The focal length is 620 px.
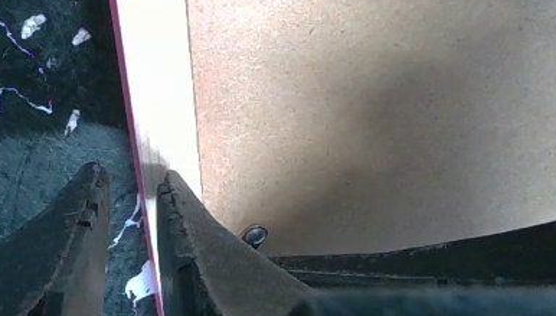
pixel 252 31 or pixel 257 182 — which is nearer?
pixel 252 31

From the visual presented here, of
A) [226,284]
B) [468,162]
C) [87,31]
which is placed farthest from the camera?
[468,162]

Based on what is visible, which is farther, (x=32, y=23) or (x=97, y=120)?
(x=97, y=120)

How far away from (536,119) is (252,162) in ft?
0.270

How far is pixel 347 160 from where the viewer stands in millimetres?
179

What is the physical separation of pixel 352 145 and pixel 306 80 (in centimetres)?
2.6

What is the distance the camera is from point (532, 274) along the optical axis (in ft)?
0.460

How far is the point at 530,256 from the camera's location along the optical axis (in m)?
0.144

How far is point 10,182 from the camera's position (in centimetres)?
15.7

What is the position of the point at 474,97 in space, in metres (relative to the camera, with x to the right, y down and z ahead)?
(0.051, -0.017, 0.180)

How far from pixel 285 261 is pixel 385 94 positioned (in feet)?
0.183

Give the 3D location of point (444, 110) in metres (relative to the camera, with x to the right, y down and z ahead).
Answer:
(0.043, -0.013, 0.180)

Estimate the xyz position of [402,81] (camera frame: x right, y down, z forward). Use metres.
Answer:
(0.031, -0.020, 0.170)

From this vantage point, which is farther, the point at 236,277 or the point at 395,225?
the point at 395,225

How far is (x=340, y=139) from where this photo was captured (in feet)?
0.570

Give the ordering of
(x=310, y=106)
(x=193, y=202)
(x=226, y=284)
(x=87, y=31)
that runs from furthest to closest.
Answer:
(x=310, y=106), (x=87, y=31), (x=193, y=202), (x=226, y=284)

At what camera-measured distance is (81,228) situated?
9.9cm

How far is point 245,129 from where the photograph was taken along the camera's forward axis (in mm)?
162

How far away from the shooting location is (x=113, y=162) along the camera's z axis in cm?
16.5

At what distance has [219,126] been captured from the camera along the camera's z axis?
0.158 metres

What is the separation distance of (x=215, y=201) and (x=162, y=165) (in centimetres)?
2.1

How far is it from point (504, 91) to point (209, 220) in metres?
0.107

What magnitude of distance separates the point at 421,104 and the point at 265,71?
0.151 ft
